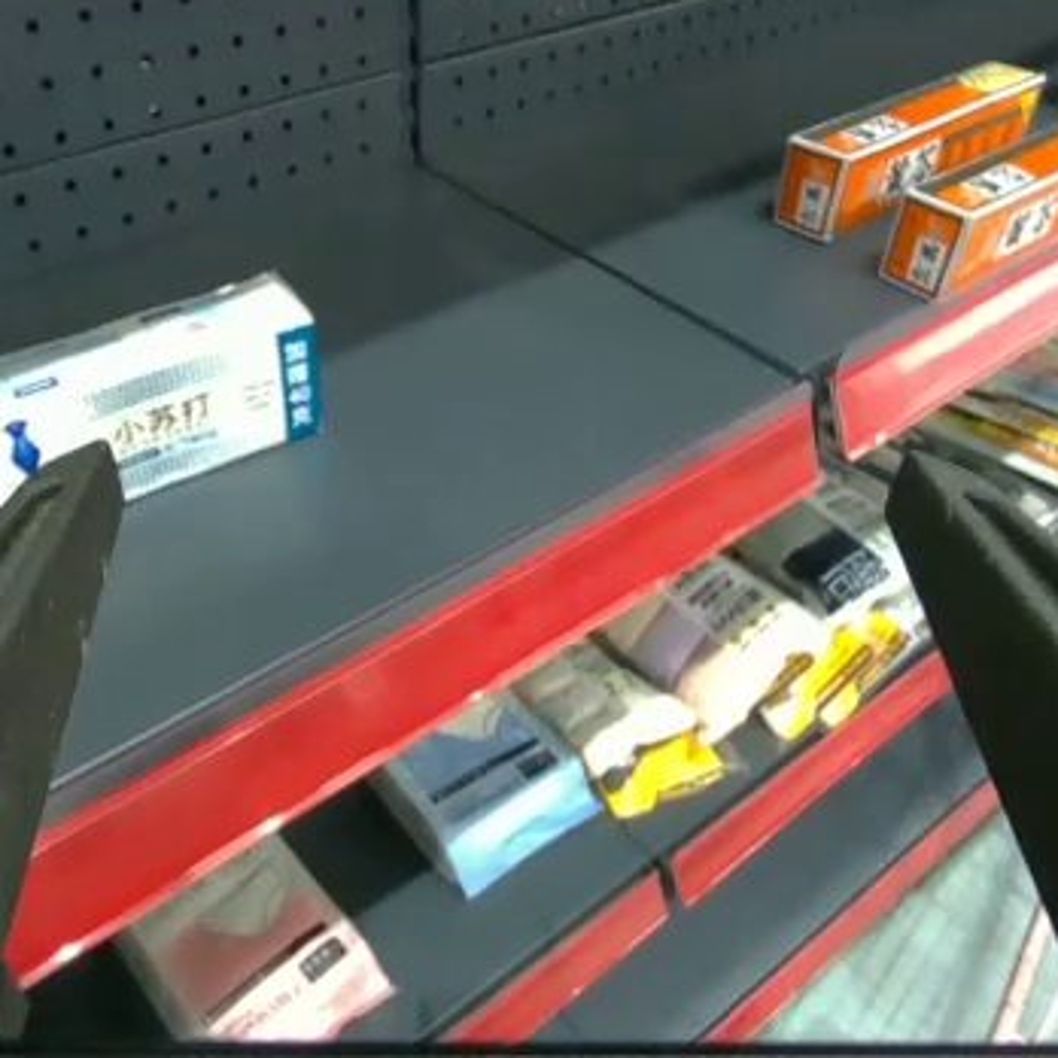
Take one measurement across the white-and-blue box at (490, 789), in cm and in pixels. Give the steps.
Real size ≈ 12.7 cm
Endpoints: (421, 840), (558, 740)
Size in pixels = √((558 - 421)² + (840 - 740)²) = 170 px
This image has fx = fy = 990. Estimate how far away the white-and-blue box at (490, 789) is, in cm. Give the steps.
Distance = focal length · real size / size in pixels = 990 · 12.7 / 170 = 74.0 cm
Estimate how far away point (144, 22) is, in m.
0.499
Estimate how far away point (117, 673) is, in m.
0.322
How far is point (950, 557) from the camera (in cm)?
11.5
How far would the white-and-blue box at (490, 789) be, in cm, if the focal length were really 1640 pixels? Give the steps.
Distance = focal length · real size / size in pixels = 1640 · 12.7 / 170 = 122.5 cm
